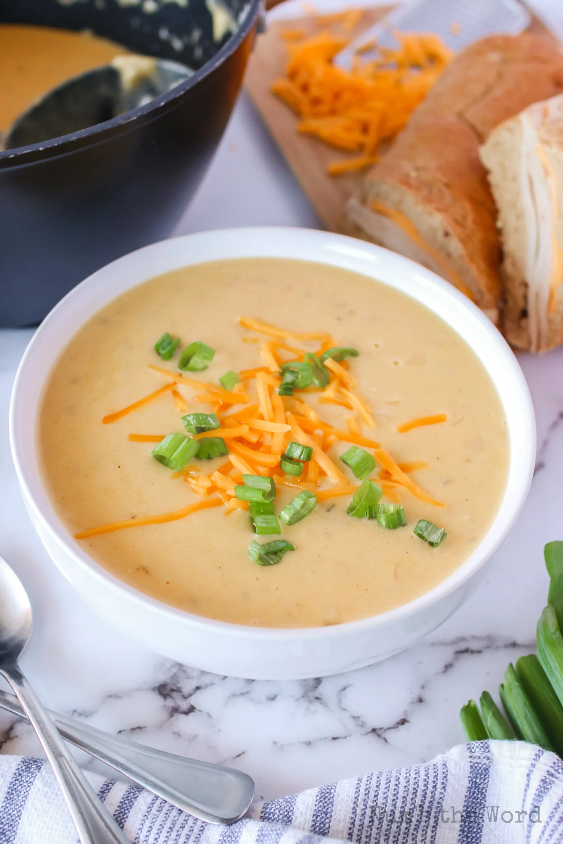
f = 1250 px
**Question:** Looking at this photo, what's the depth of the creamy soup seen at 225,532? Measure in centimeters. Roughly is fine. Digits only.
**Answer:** 37

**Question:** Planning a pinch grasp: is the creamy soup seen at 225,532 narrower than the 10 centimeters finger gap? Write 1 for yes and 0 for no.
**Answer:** 0

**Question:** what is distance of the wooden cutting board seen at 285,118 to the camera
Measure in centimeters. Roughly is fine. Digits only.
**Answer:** 57

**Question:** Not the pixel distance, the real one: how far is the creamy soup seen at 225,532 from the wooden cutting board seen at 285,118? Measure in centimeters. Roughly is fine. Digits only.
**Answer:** 27

